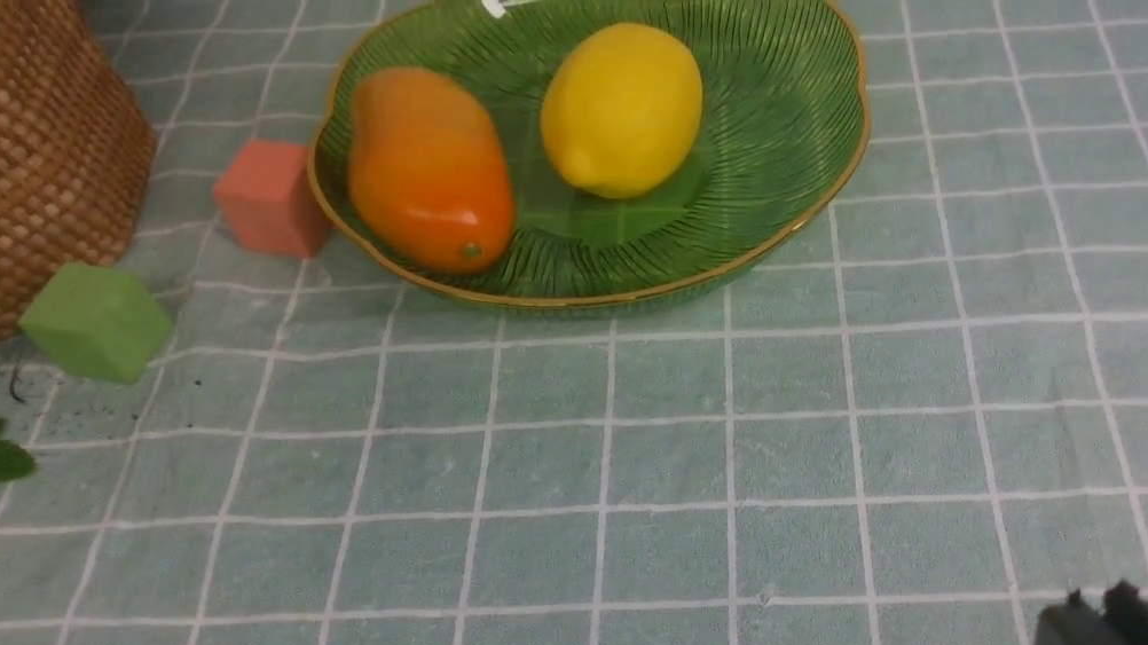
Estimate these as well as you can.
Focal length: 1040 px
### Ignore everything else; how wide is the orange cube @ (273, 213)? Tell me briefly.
Somewhere near 1.6 in.

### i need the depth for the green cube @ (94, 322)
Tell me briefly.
About 16.6 in from the camera.

